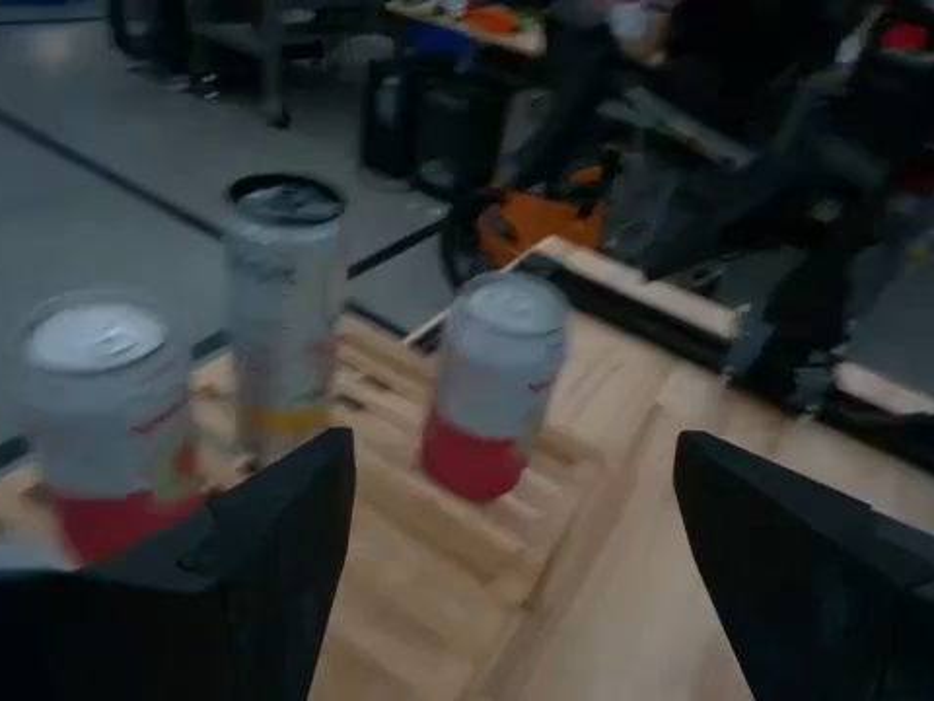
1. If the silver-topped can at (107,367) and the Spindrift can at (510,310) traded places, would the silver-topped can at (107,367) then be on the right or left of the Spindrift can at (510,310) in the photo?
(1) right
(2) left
(1)
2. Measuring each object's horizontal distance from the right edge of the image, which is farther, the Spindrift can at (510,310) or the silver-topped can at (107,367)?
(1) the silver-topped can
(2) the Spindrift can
(1)
